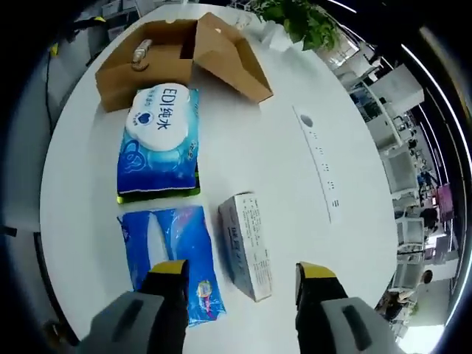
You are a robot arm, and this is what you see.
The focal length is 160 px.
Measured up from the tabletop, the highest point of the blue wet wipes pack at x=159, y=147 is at 69 millimetres.
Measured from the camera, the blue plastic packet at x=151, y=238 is 117 millimetres away.
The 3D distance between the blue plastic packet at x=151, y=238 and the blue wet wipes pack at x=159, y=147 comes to 87 millimetres.
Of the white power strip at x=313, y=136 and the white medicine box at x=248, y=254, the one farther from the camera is the white power strip.
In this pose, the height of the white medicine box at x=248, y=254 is 62 millimetres.
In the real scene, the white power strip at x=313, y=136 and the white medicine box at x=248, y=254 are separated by 318 millimetres, point to point.
